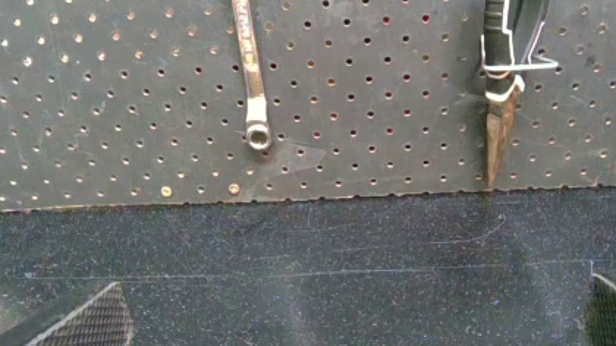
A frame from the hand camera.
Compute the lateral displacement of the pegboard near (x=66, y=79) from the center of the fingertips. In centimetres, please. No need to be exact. left: 21
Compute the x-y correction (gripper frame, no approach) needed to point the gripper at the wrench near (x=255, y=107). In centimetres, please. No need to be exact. left: 8 / down: 6
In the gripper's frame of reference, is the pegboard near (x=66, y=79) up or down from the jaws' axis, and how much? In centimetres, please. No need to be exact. down: 4
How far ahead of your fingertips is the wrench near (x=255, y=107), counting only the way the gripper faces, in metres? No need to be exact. 0.23
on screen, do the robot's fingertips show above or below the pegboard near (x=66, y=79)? below
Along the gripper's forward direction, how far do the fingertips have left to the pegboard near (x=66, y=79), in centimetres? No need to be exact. 23
